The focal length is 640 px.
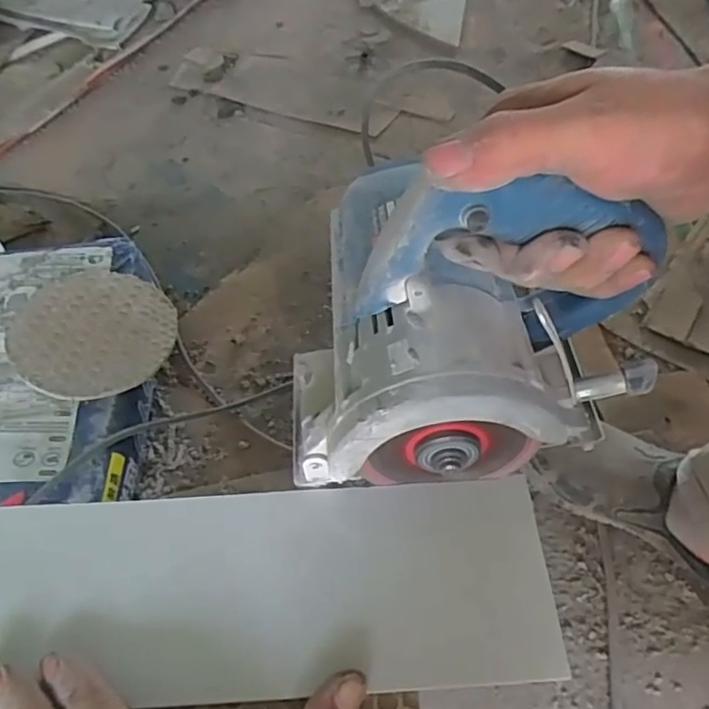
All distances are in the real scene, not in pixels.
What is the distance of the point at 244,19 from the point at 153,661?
1203mm

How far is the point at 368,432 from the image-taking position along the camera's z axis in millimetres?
300

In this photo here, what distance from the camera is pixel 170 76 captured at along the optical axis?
3.623 feet

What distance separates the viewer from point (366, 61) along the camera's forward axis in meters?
1.139

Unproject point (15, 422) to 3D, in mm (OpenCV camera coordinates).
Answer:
(-321, 65, 602)

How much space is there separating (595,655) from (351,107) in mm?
850

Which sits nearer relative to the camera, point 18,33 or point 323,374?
point 323,374

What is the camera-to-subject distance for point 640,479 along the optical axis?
57.9cm

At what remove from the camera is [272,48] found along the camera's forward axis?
1158mm

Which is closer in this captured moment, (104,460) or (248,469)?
(104,460)

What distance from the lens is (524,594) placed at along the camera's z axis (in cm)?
33.3

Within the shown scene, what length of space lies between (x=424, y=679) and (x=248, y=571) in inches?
4.13

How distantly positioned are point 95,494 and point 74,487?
1.9 cm

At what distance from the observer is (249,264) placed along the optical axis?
837 millimetres

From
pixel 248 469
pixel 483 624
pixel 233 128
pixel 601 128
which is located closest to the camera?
pixel 601 128

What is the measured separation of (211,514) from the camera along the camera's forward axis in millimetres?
354

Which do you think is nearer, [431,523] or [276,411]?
[431,523]

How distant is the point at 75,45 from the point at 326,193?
58.7 centimetres

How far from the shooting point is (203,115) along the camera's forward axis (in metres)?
1.031

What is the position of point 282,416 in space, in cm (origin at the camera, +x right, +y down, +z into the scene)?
(-8.2, 7.0, 72.0)

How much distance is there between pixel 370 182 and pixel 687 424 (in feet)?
1.630

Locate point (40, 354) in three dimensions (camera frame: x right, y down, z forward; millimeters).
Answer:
(-314, 0, 635)

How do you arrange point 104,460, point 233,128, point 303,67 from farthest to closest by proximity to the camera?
point 303,67
point 233,128
point 104,460
